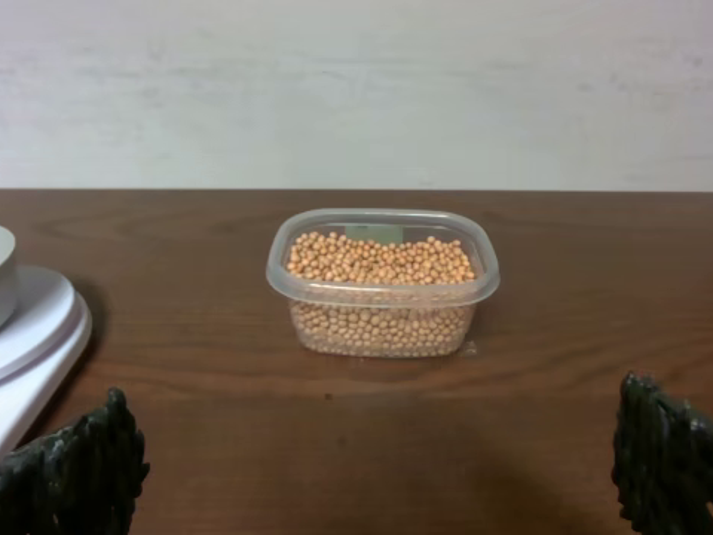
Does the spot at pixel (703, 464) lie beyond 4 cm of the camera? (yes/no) Yes.
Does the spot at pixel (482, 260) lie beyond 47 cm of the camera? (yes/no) No.
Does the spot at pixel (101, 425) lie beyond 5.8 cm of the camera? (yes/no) Yes.
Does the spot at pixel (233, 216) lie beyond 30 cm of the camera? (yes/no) Yes.
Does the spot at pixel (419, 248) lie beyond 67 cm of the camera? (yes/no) No.
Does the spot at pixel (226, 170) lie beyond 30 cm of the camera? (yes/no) Yes.
